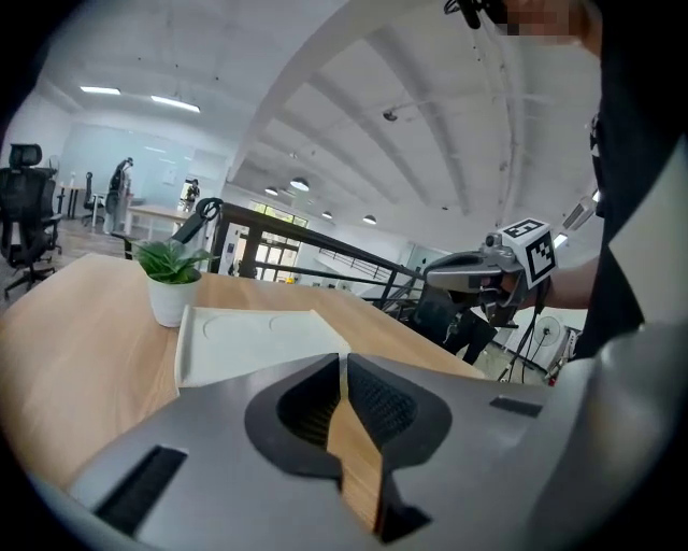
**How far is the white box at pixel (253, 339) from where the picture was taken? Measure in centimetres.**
Roughly 21.2 centimetres.

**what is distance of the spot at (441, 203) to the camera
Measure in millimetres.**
Roughly 5335 millimetres.

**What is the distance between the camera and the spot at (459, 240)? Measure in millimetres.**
Roughly 5126 millimetres.

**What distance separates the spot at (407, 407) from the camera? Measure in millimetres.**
Roughly 54 millimetres.

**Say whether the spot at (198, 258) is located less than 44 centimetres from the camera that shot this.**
Yep.

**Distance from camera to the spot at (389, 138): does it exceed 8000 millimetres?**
Nope.

